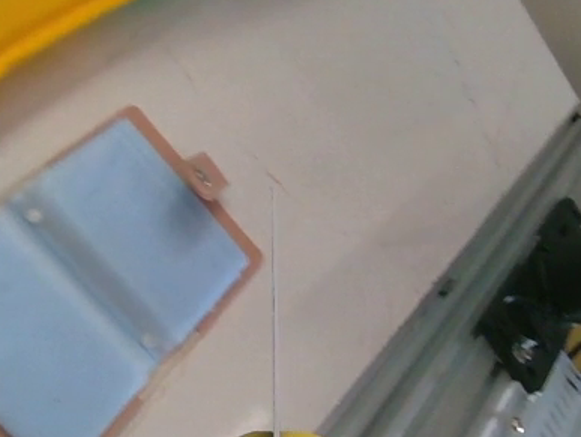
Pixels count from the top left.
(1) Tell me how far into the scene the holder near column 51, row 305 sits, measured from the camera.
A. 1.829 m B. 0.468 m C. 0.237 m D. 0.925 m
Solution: C.
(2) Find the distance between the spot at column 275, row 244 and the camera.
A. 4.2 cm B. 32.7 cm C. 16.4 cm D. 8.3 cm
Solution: B.
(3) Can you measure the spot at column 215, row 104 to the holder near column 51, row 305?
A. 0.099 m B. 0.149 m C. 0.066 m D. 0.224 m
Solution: B.
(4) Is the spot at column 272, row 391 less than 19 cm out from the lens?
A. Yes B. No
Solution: B.
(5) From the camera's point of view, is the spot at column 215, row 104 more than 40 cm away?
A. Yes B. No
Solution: B.
